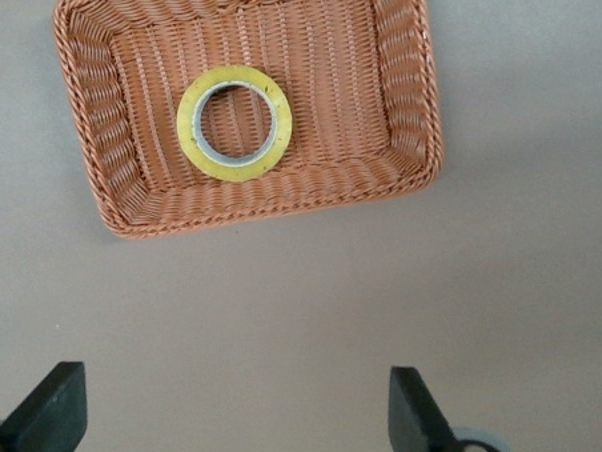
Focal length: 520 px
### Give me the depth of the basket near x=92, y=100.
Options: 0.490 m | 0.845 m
0.490 m

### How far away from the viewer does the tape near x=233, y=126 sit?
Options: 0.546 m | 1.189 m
0.546 m

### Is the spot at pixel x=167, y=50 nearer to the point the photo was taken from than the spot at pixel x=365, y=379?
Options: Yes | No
Yes

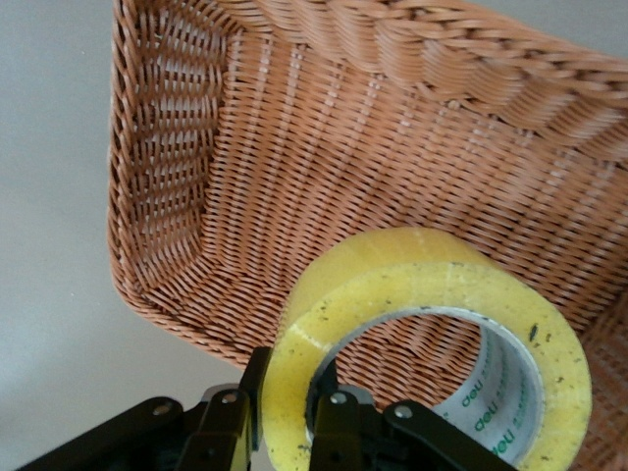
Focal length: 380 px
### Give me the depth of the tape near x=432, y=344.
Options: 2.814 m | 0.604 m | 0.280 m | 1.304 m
0.280 m

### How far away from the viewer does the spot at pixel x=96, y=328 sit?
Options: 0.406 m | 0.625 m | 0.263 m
0.406 m

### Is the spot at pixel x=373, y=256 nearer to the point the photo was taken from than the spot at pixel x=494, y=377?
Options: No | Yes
Yes

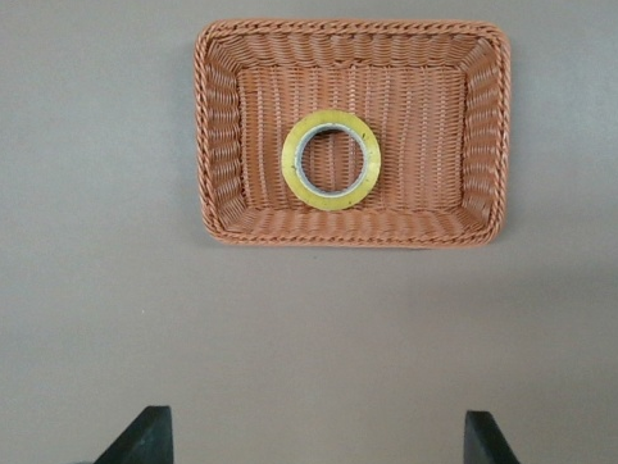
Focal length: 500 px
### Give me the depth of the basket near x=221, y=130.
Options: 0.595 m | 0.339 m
0.595 m

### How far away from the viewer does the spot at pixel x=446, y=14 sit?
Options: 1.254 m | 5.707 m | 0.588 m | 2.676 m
0.588 m

